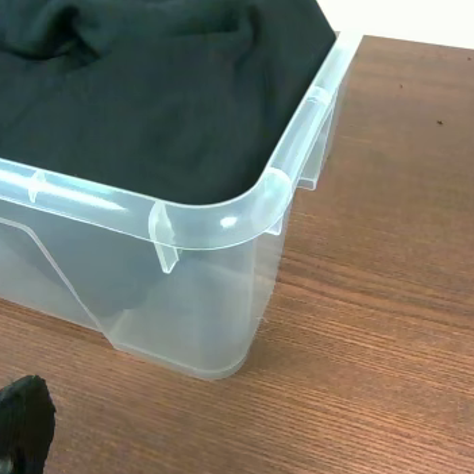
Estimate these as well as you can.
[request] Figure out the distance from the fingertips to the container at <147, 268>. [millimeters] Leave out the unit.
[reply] 87
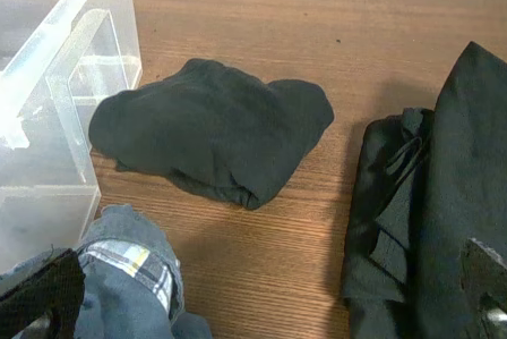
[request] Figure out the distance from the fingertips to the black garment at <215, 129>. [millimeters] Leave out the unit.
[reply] 181
